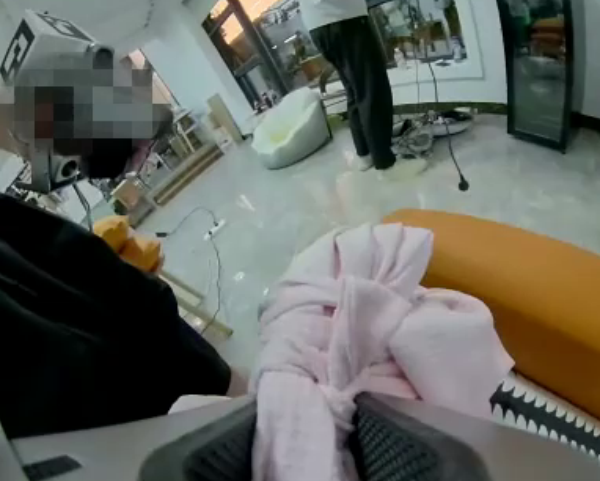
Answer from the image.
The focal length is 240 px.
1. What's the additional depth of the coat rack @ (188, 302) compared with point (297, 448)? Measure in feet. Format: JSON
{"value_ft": null}
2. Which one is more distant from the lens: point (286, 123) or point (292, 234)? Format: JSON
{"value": "point (286, 123)"}
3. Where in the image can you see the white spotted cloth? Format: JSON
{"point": null}
